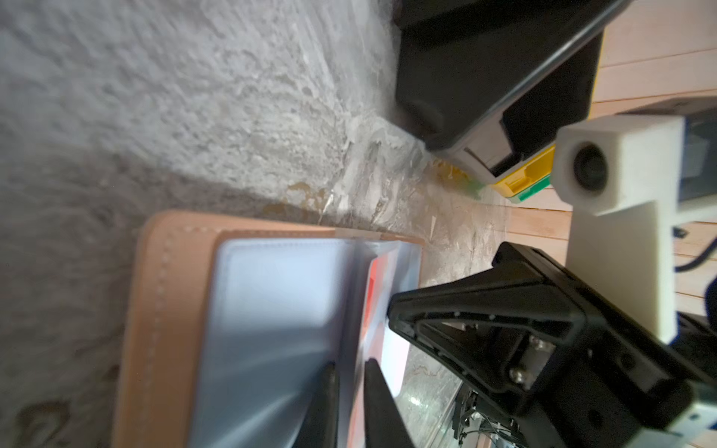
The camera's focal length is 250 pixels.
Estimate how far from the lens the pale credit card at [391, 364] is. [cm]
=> It's about 14.8 centimeters away.
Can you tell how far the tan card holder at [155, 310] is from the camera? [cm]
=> The depth is 4.8 centimeters.
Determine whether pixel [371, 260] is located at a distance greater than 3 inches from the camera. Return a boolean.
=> true
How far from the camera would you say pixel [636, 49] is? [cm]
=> 54.5 centimeters, roughly.
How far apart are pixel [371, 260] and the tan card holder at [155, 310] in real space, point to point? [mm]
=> Just about 77 millimeters.
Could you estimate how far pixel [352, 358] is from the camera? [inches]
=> Somewhere near 4.0 inches.
